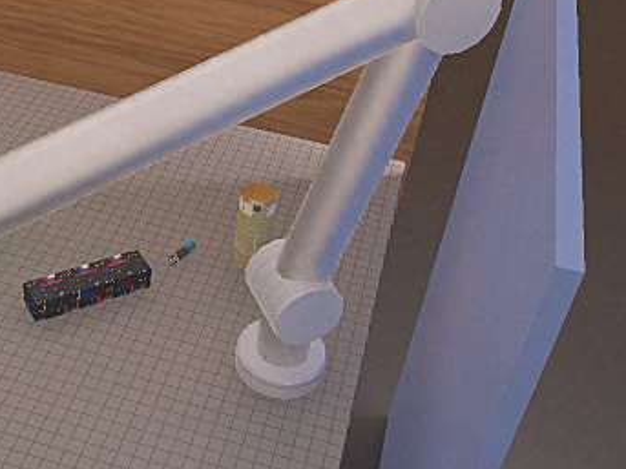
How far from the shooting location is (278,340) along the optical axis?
4.185 ft

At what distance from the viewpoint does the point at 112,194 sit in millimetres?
1577

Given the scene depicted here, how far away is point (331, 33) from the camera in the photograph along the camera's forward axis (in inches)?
38.91

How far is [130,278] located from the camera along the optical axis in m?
1.39

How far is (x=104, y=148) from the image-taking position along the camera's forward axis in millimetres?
932

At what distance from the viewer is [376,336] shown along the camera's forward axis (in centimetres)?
236.1

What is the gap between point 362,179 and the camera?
1.14 metres

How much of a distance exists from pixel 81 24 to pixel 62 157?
99.1 cm

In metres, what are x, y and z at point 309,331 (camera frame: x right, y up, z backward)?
(-0.006, -0.120, -1.250)

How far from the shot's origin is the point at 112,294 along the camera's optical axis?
1.39 metres

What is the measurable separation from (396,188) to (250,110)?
0.75m

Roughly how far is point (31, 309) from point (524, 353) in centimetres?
77.8

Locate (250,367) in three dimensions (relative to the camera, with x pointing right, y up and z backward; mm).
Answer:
(-81, -172, -1297)
